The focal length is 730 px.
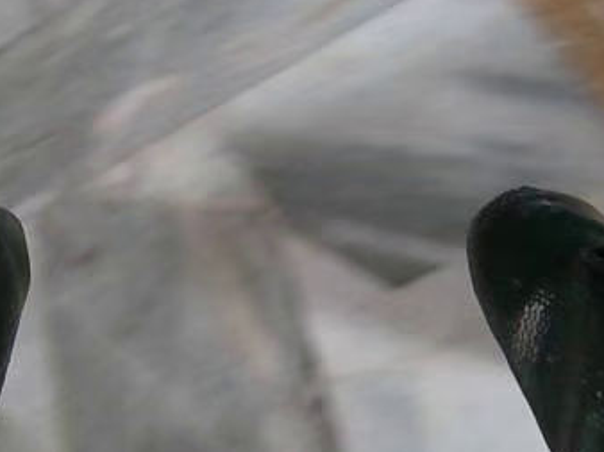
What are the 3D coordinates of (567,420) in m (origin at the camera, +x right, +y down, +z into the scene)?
(0.028, 0.021, 0.084)

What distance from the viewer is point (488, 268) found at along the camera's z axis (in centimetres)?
10.1

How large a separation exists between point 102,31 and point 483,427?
70.4 cm

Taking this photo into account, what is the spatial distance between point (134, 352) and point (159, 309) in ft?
0.183

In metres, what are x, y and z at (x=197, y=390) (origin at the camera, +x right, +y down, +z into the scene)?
(-0.115, 0.178, 0.795)

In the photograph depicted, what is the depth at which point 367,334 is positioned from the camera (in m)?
0.766

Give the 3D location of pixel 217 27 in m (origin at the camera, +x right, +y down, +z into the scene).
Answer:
(-0.111, -0.257, 0.928)

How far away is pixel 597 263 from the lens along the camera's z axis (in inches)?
3.09

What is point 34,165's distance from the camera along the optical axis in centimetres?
94.3

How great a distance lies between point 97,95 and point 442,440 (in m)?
0.603

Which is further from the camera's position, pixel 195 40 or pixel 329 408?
pixel 195 40

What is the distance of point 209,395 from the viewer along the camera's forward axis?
79.0 cm

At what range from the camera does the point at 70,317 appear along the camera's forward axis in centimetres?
85.1

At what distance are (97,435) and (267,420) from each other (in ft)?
0.655

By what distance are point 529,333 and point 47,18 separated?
1083 mm

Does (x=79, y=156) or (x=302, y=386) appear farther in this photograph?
(x=79, y=156)

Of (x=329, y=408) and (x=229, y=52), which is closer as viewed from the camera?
(x=329, y=408)

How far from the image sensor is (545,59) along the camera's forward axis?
2.720 feet

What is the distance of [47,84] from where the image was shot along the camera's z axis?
0.991 m

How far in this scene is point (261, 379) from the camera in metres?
0.780

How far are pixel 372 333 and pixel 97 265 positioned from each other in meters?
0.337
